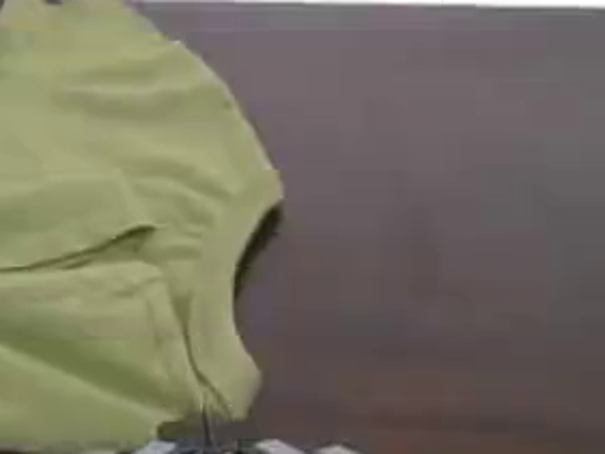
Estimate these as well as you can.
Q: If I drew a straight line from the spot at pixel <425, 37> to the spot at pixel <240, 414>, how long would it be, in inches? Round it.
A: About 15in, straight-line.
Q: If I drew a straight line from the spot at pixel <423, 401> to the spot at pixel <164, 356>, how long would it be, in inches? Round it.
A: About 4in, straight-line.
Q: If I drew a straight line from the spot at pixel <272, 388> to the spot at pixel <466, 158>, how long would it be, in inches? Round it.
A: About 8in, straight-line.
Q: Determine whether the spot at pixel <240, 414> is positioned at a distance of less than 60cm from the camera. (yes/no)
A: yes
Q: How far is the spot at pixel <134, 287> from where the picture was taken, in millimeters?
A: About 297mm.
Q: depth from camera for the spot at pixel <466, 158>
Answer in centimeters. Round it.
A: It's roughly 41cm from the lens.
